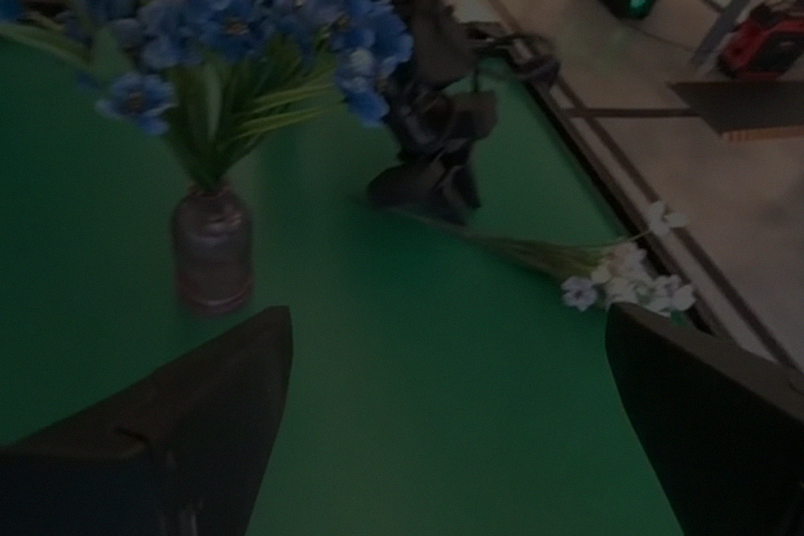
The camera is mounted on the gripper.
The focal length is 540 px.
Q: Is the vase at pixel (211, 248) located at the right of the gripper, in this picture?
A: No
